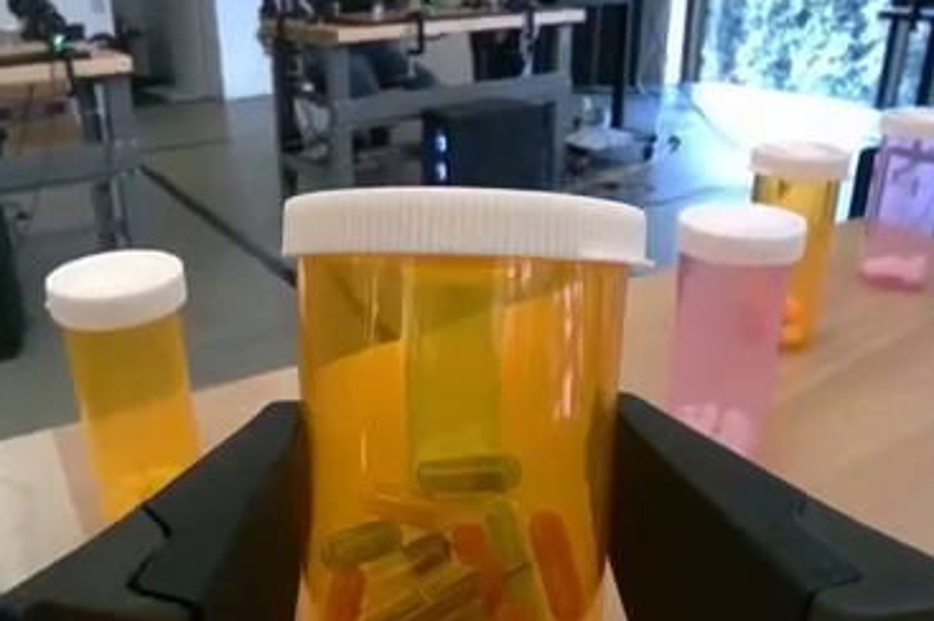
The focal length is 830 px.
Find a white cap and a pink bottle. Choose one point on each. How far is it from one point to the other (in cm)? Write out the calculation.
White cap: pixel (113, 288), depth ≈ 16.1 cm
Pink bottle: pixel (741, 240), depth ≈ 17.2 cm
Offset in the image plane ≈ 12.8 cm
Depth offset = 17.2 - 16.1 = 1.1 cm
Total distance = sqrt(offset in the image plane^2 + depth offset^2) = sqrt(12.8^2 + 1.1^2) = 12.8 cm
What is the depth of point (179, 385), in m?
0.175
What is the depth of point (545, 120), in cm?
328.6
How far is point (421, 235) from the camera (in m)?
0.088
